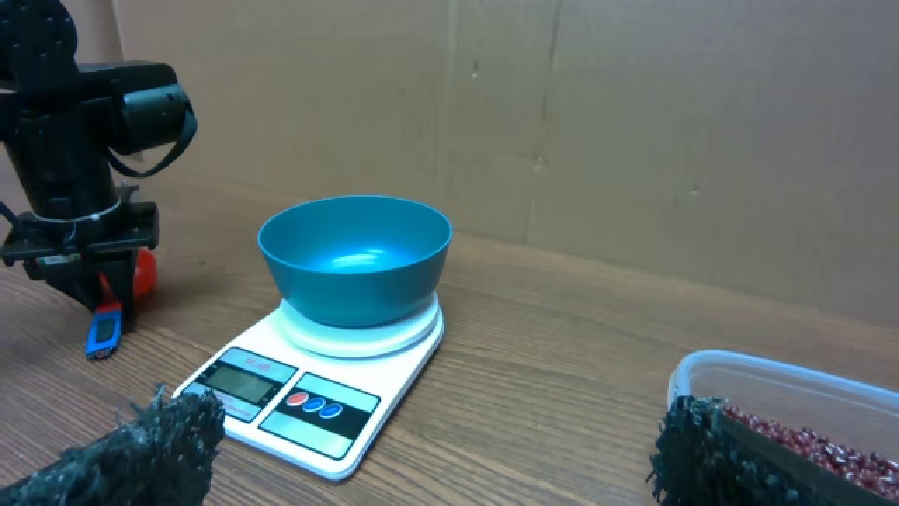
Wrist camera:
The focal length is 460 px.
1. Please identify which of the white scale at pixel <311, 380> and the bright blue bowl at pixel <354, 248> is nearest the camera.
The white scale.
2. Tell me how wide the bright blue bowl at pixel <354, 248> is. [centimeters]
13.5 cm.
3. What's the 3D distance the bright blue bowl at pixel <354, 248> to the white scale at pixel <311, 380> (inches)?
6.6 in.
